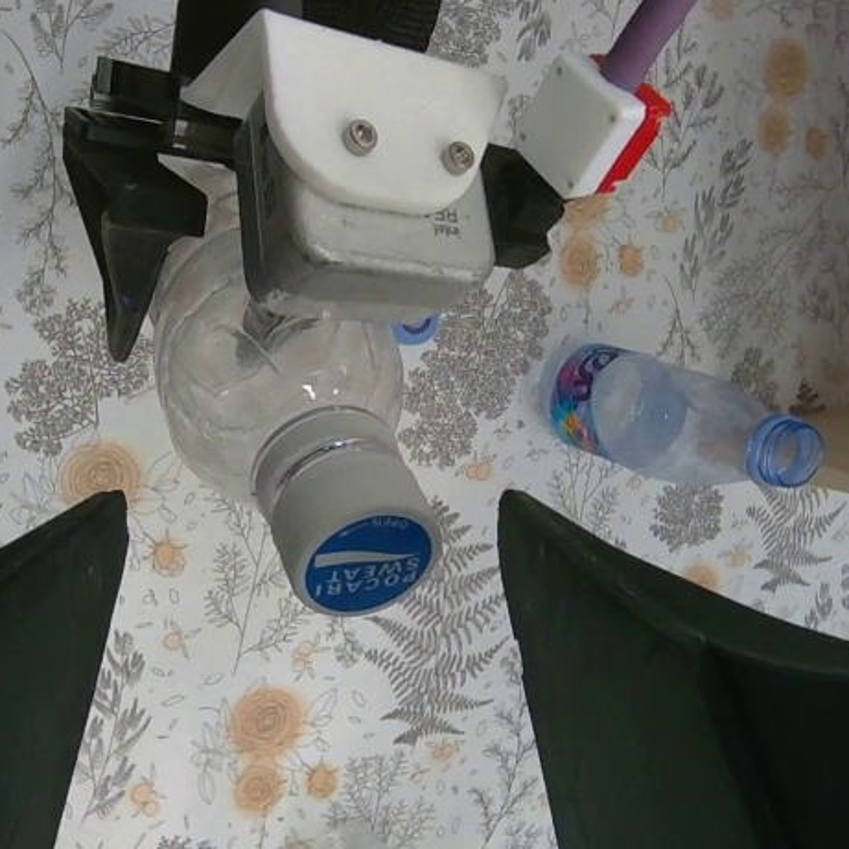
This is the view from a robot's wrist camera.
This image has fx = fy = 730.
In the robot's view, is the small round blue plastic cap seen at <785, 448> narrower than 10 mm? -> No
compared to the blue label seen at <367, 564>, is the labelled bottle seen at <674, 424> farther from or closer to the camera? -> Farther
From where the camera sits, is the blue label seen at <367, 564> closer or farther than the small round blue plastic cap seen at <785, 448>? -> Closer
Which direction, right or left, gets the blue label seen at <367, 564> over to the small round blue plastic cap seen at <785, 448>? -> Right
